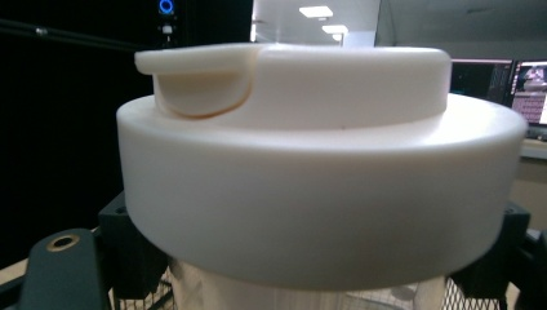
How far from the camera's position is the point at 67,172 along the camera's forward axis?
67.9cm

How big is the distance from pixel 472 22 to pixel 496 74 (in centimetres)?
178.5

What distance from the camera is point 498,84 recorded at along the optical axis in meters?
1.651

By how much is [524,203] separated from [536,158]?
0.732 ft

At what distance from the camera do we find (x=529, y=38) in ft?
9.368

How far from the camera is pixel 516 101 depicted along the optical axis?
161.5cm

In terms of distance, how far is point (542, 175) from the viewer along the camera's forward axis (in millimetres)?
1275

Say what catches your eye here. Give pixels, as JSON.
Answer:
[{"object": "white lid", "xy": [316, 160]}]

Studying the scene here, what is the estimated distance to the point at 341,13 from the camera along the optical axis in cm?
297.5

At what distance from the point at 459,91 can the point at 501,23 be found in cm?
189.3

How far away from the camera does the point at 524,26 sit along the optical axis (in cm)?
282.8

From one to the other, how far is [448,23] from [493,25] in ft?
1.368

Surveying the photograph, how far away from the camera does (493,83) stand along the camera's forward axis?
65.41 inches

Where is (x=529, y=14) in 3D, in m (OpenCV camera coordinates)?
(2.550, -1.389, 2.781)

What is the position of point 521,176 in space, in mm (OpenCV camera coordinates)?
(1170, 101, 1308)
